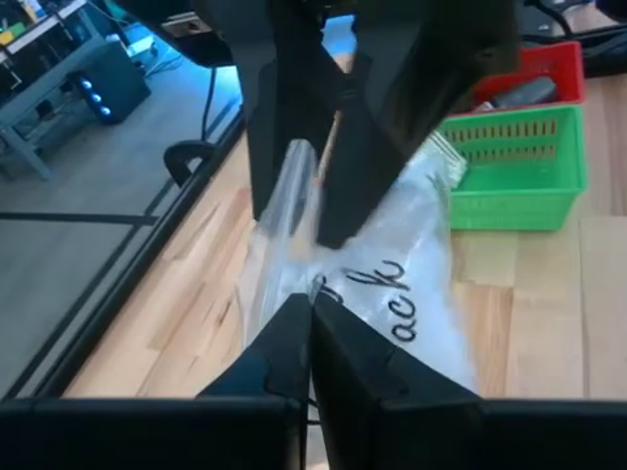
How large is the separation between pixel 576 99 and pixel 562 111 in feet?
0.048

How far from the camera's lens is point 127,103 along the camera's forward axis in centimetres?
345.3

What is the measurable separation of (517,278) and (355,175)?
29.3cm

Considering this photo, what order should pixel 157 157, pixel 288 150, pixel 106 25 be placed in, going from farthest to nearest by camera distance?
pixel 106 25, pixel 157 157, pixel 288 150

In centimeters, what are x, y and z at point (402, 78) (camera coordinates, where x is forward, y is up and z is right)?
(10.7, 3.8, 2.2)

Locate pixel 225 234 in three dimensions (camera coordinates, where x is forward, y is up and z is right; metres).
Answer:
(0.517, 0.001, -0.110)

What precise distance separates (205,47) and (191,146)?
1.524 feet

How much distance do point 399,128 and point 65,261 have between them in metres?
2.548

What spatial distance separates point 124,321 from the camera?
46.4 cm

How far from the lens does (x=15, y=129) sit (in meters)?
3.050

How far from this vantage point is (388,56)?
4.06 inches

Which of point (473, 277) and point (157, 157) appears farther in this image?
point (157, 157)

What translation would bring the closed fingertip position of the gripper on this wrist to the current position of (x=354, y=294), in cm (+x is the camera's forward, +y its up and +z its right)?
(0.7, 0.4, 1.1)

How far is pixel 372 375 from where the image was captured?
0.216ft

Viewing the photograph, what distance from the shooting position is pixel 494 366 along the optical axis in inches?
12.23

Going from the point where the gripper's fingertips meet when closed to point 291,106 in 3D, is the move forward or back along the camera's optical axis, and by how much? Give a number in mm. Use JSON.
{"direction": "forward", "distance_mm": 19}

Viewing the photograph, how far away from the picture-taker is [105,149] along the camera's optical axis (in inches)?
123.84

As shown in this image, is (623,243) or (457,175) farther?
(457,175)

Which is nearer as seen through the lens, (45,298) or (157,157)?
(45,298)

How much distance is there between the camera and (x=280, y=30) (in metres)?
0.124

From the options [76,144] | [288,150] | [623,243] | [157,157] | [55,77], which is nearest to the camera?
[288,150]

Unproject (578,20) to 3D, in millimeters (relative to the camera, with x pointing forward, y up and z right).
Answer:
(567, 272, 334)

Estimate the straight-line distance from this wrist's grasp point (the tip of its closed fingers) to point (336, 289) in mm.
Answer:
10

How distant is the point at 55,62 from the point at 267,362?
3967 mm

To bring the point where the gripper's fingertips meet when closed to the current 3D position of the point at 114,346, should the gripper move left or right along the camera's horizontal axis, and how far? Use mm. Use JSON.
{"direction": "left", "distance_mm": 218}

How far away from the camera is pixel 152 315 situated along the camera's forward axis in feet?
1.500

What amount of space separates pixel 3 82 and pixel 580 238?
12.528ft
